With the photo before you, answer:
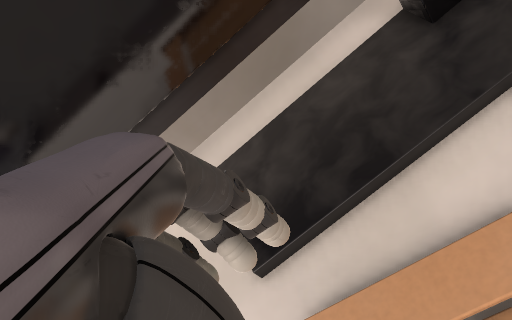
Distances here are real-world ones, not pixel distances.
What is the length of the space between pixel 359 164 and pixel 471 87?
4.70 inches

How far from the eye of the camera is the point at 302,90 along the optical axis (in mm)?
562

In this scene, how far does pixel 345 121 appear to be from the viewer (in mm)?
457

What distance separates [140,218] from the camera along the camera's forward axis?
0.09m

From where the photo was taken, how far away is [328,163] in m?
0.44

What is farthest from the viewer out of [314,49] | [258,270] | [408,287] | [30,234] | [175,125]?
[175,125]

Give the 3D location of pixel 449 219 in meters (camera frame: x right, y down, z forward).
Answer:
(0.155, 0.048, 0.342)

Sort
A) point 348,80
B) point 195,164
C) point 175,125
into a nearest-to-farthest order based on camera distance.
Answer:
1. point 195,164
2. point 348,80
3. point 175,125

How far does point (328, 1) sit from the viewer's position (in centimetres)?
139.8

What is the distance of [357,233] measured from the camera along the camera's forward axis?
0.39m

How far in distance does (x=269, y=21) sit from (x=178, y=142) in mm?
1150

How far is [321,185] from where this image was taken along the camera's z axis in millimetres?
427

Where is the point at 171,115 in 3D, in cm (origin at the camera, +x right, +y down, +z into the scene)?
(-9.0, -4.8, 45.7)

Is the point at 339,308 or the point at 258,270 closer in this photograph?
the point at 339,308

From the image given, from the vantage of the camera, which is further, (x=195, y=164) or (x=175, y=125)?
(x=175, y=125)

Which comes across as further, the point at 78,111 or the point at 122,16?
the point at 78,111

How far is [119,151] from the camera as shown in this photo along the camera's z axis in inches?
3.94

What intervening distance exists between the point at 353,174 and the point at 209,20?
200 millimetres

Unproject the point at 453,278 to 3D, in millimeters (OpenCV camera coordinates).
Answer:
(137, 82, 296)

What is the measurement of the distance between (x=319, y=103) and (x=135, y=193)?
0.43 m

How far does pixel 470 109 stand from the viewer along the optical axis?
1.234 ft

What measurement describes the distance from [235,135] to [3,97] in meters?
0.29

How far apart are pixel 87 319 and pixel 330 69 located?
521 millimetres
